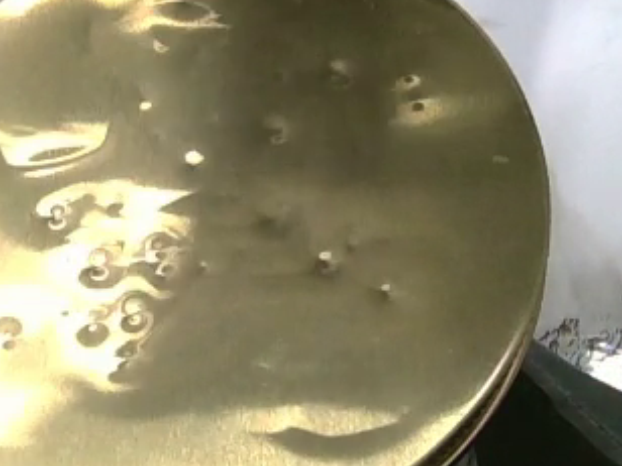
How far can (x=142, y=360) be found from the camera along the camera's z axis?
86 millimetres

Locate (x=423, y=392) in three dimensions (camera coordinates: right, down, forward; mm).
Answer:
(12, 17, 83)

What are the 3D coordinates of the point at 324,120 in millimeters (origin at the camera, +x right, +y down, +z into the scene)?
(2, -14, 96)

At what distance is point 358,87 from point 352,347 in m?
0.03

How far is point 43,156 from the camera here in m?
0.10

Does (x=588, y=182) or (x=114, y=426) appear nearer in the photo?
(x=114, y=426)

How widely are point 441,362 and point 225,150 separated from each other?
0.04 m

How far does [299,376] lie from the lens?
0.08 m

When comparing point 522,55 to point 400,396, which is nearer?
point 400,396

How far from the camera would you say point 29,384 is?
85 millimetres

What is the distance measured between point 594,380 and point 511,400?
1.9 centimetres

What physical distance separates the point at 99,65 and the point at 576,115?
0.12 meters

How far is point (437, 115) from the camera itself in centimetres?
9.5

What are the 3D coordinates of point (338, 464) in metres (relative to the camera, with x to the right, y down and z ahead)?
(0.003, 0.024, 0.081)

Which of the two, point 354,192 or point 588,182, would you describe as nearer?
point 354,192

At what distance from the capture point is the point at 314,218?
0.298ft

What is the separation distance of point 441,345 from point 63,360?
0.04m

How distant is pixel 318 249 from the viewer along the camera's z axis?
0.09 metres

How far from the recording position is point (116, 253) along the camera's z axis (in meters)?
0.09

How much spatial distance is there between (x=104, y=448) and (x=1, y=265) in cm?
2.5

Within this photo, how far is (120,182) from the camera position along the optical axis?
0.09 meters
